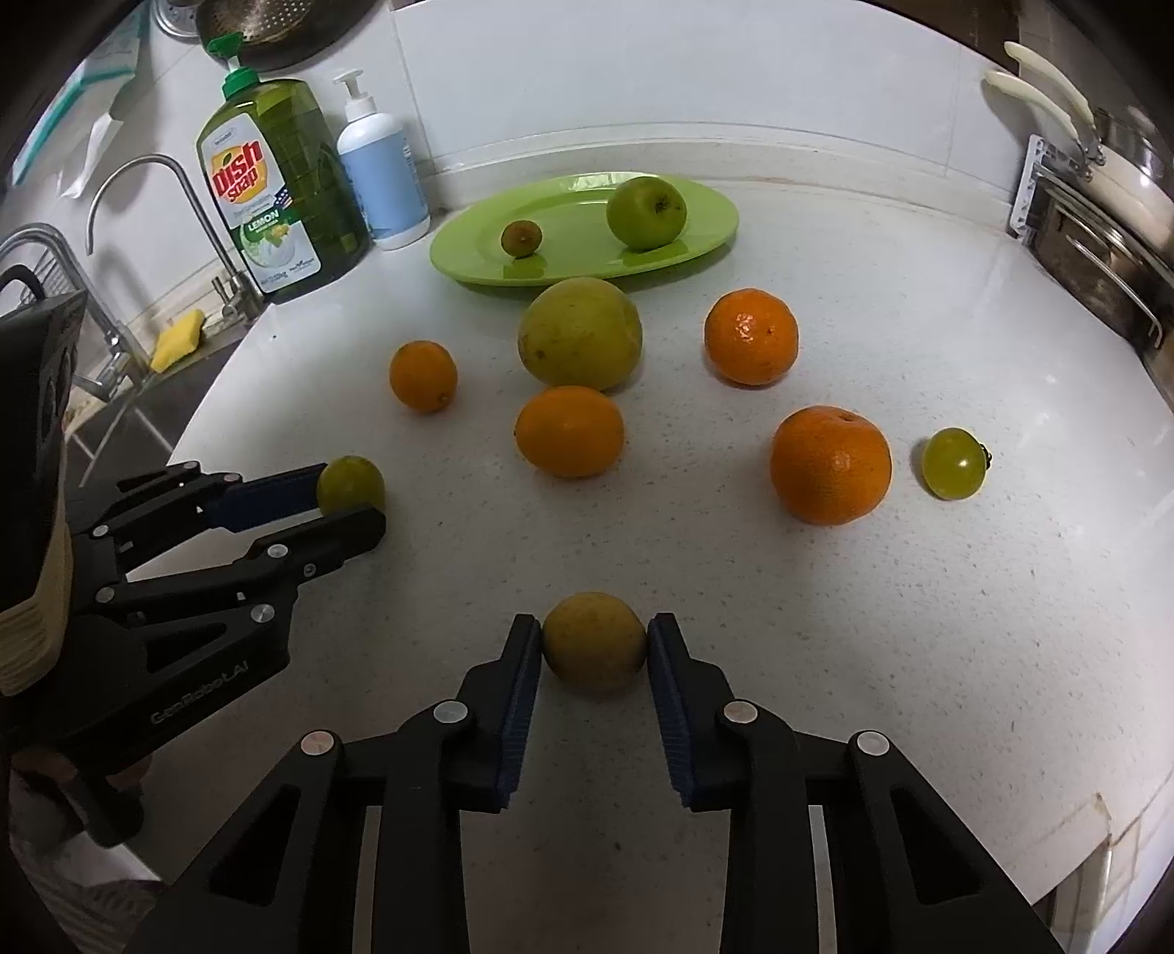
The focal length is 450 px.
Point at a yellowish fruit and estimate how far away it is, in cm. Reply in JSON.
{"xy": [593, 637], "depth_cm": 11.2}
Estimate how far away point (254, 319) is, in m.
0.36
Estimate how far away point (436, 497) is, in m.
0.17
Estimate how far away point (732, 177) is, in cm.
35.7
